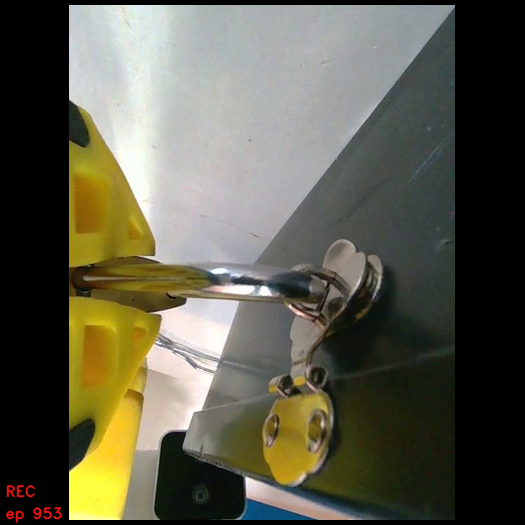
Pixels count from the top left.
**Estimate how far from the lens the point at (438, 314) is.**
42 mm

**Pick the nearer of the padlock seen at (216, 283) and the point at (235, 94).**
the padlock seen at (216, 283)

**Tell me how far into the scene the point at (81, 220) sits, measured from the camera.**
70 mm

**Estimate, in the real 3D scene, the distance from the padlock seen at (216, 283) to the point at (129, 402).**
63 mm

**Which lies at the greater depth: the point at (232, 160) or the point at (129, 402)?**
the point at (232, 160)

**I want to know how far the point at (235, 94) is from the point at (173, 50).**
18 mm

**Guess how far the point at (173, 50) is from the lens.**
98 mm

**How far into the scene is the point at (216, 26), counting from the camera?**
89 mm

